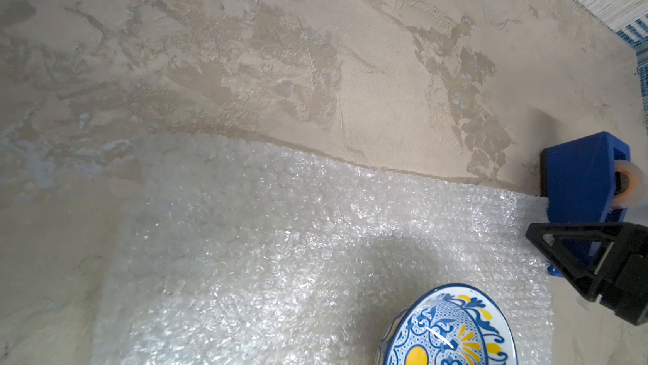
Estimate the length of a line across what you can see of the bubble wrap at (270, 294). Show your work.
Physical size ~ 39.1 cm
Edge pixels: (102, 294), (549, 294)
Size in the image = 549 - 102 = 447 px
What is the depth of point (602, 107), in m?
0.410
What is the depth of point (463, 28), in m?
0.276
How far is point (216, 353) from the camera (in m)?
0.156
